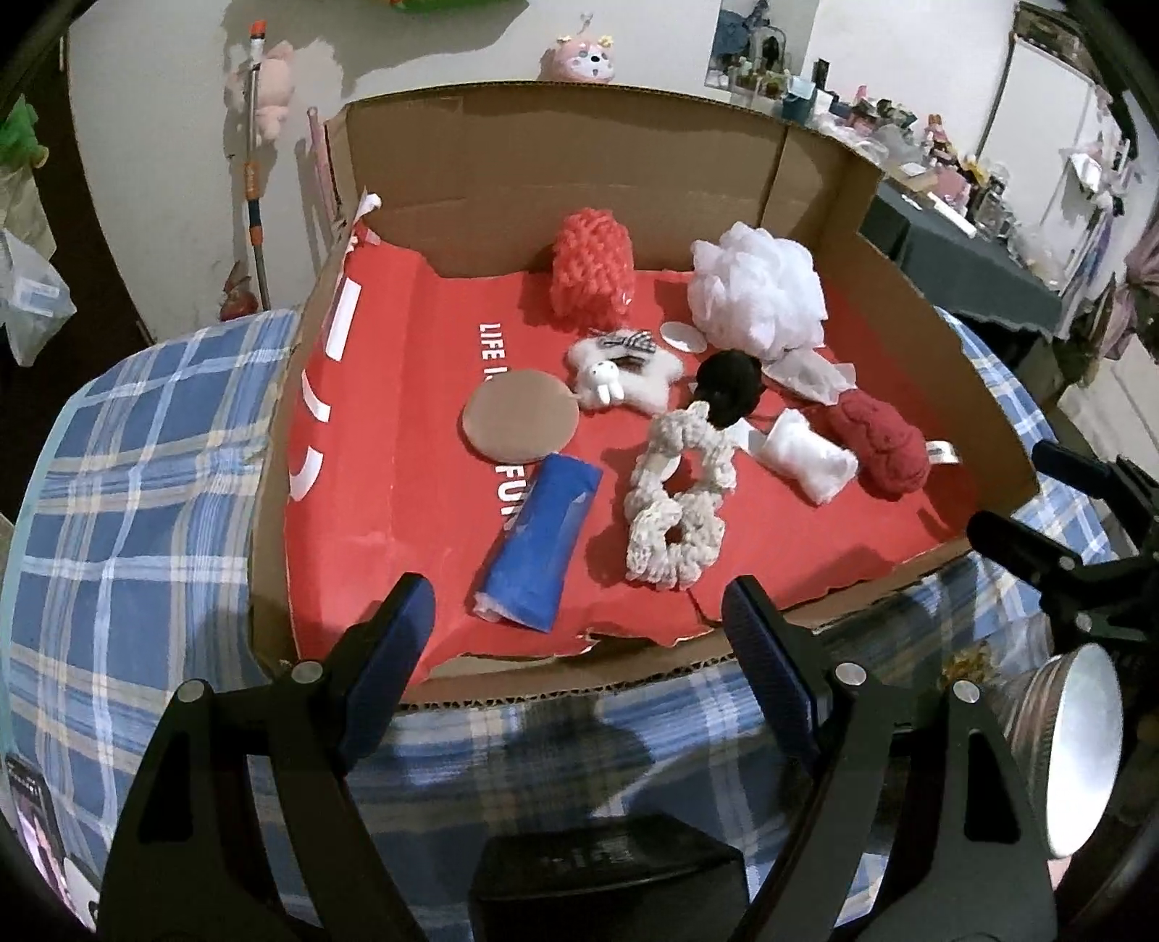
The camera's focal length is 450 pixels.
Input: For the fluffy white plush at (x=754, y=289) to come late in a sideways sweep across the picture, which side should the sweep start on, right or left?
Output: left
Input: Compared with the spot now at the image centre, does the fluffy white plush slip out of the picture earlier or later when the camera turns left?
Output: earlier
